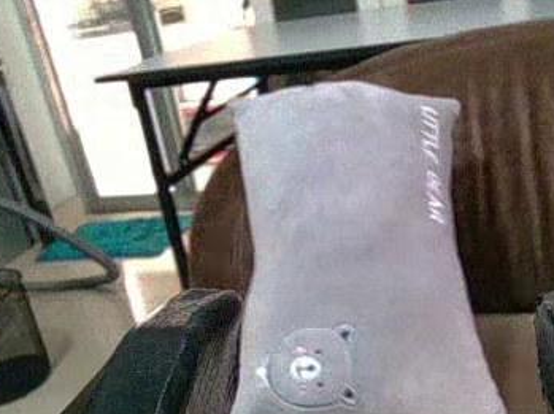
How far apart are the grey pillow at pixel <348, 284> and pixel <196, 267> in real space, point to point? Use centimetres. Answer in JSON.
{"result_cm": 23.3}
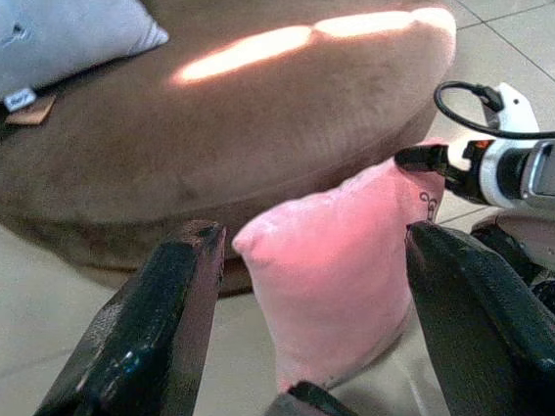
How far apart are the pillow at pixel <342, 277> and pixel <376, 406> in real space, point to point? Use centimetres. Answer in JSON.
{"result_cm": 32.1}
